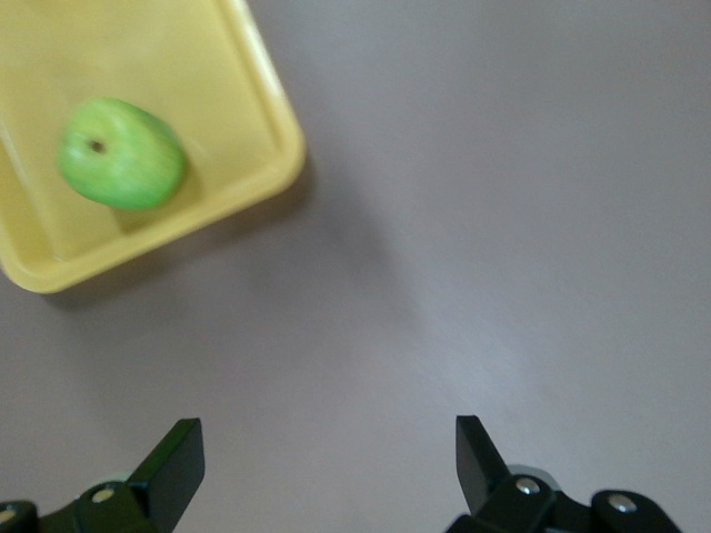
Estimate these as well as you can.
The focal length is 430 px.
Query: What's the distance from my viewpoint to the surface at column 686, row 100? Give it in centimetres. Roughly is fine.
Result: 33 centimetres.
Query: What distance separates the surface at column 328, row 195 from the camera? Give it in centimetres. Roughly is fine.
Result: The surface at column 328, row 195 sits about 35 centimetres away.
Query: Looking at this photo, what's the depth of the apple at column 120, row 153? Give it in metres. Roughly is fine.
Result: Looks like 0.29 metres.
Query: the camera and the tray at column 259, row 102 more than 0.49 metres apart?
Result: No
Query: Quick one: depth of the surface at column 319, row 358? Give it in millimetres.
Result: It's about 357 millimetres away.
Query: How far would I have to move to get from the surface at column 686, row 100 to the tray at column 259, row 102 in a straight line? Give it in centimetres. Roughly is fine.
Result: Around 34 centimetres.
